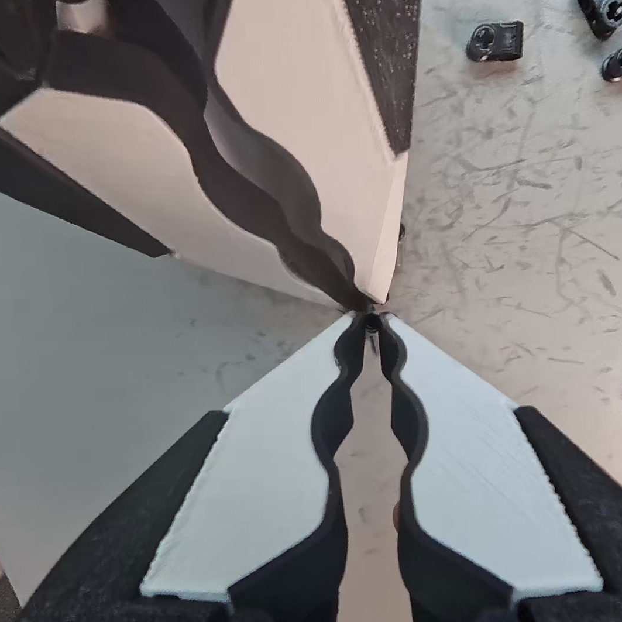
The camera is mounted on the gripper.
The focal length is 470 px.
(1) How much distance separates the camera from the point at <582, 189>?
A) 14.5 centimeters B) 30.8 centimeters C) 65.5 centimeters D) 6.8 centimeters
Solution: A) 14.5 centimeters
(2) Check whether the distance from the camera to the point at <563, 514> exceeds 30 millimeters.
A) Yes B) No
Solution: A) Yes
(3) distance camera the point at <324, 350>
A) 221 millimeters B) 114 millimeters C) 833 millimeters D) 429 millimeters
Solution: B) 114 millimeters
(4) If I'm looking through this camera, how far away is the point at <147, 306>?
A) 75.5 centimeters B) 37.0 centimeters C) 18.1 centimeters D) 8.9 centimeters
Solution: C) 18.1 centimeters
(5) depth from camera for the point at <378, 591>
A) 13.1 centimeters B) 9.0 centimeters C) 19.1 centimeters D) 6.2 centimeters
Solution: C) 19.1 centimeters
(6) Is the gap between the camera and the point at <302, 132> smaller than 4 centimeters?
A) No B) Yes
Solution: A) No
